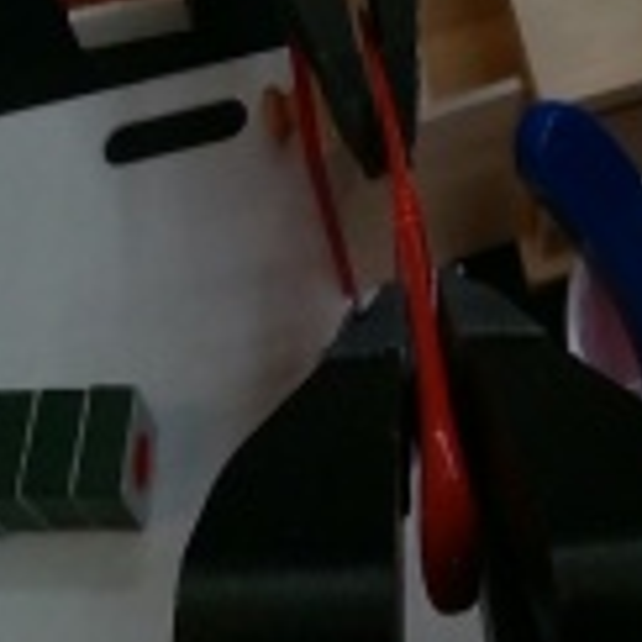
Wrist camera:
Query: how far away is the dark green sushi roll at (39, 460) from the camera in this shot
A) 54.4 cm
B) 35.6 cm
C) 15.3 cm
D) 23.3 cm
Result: B) 35.6 cm
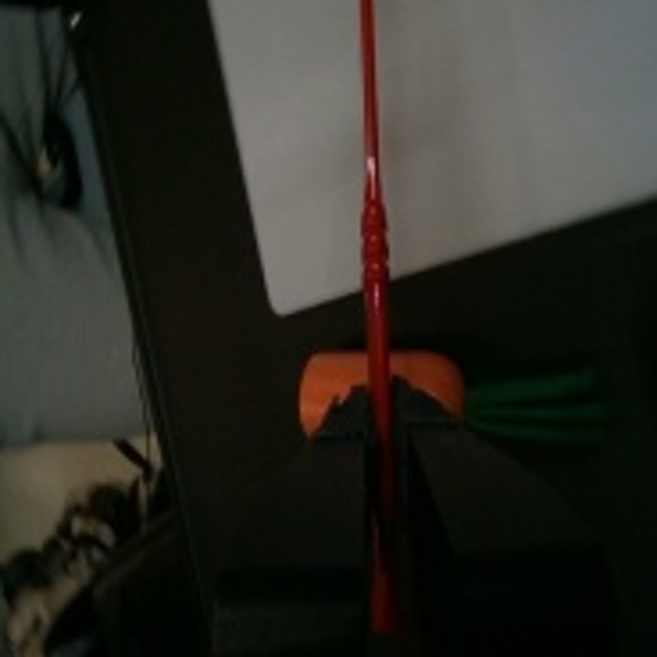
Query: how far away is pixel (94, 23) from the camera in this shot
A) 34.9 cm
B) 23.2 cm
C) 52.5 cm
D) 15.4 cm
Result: A) 34.9 cm
